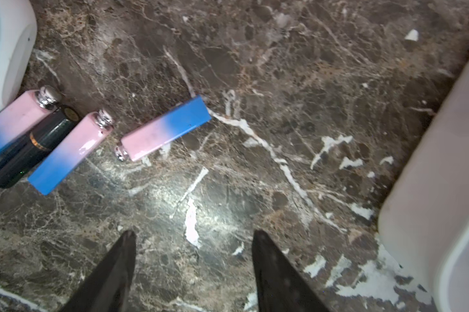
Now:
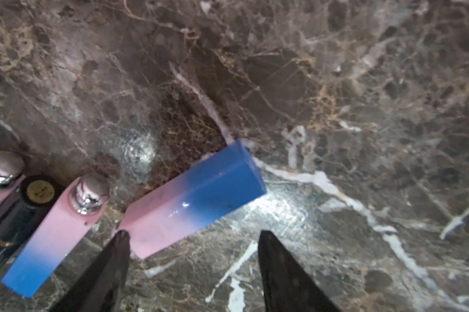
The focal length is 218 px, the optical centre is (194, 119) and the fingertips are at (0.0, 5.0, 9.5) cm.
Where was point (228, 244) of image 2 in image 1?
[188, 169]
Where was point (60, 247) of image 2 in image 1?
[79, 151]
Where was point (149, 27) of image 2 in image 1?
[154, 25]
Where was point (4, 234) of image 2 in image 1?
[42, 139]
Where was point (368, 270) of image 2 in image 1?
[273, 192]
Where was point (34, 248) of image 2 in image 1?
[61, 151]
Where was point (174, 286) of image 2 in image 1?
[148, 204]
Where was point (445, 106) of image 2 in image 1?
[303, 86]
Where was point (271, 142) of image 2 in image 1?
[216, 98]
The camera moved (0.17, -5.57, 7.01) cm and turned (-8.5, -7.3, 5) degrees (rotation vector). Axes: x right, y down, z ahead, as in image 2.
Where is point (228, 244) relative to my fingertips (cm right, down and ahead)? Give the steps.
Match in image 1: (188, 169)
Lens distortion: small
Corrected for the turn = (188, 169) rotated by (8.5, 7.3, -5) degrees = (219, 135)
Disparity in y = 135 - 244 = -109 px
Pixels from centre = 135 - 119 = 16 px
Depth = (focal length × move down - pixels from centre × move ahead) / disparity = (218 × (-5.57) - 16 × 7.01) / (-109) = (-1214.26 - 112.16) / (-109) = -1326.42 / (-109) = 12.2 cm
Right of the camera ≈ 1.9 cm
Down from the camera ≈ 6.7 cm
From the fingertips = (right, down, depth) - fingertips = (1.9, 6.7, 12.2) - (0.0, 5.0, 9.5) = (1.9, 1.7, 2.7) cm
Between the fingers? no
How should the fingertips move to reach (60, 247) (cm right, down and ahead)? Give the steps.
Match in image 1: (79, 151)
Lens distortion: small
Corrected for the turn = (79, 151) rotated by (8.5, 7.3, -5) degrees = (115, 126)
Disparity in y = 126 - 247 = -121 px
Pixels from centre = 126 - 119 = 7 px
Depth = (focal length × move down - pixels from centre × move ahead) / disparity = (218 × (-5.57) - 7 × 7.01) / (-121) = (-1214.26 - 49.07) / (-121) = -1263.33 / (-121) = 10.4 cm
Right of the camera ≈ -6.4 cm
Down from the camera ≈ 5.8 cm
From the fingertips = (right, down, depth) - fingertips = (-6.4, 5.8, 10.4) - (0.0, 5.0, 9.5) = (-6.4, 0.8, 0.9) cm
Between the fingers? no
